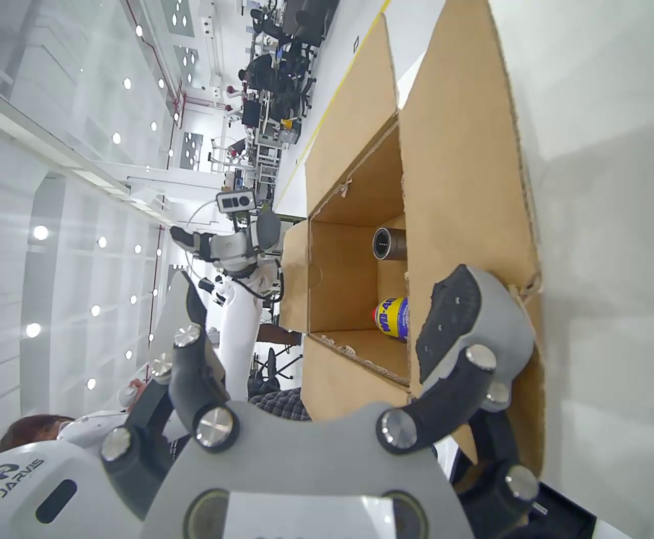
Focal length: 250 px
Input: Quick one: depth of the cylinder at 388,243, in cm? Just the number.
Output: 37.0
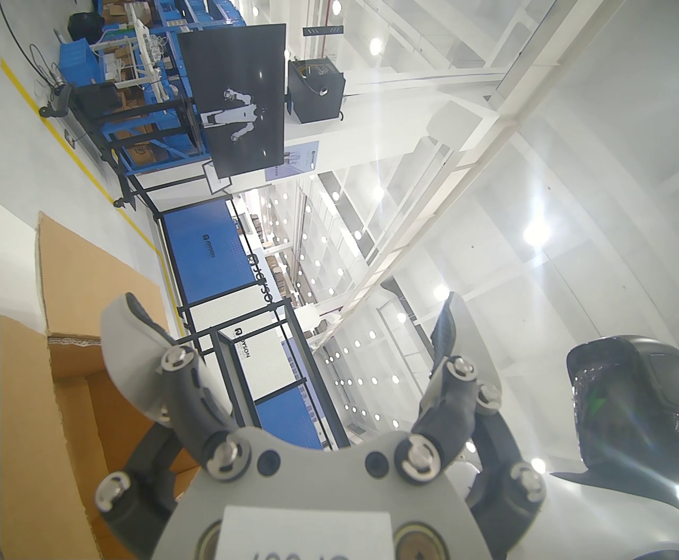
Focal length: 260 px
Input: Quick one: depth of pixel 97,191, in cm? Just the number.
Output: 209.7
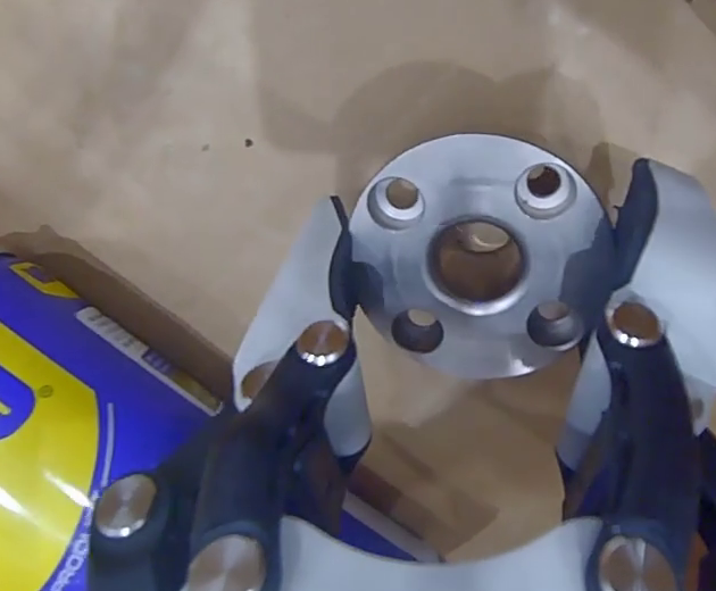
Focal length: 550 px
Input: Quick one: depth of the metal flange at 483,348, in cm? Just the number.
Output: 11.4
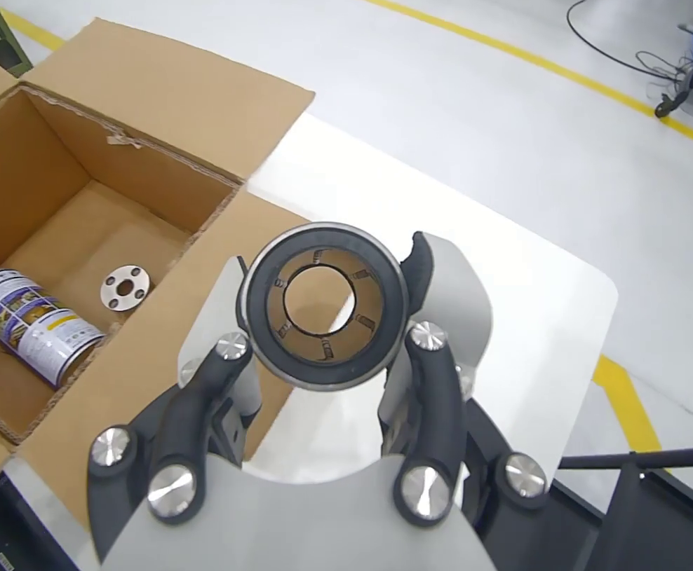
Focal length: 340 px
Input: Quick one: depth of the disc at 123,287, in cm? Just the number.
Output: 35.6
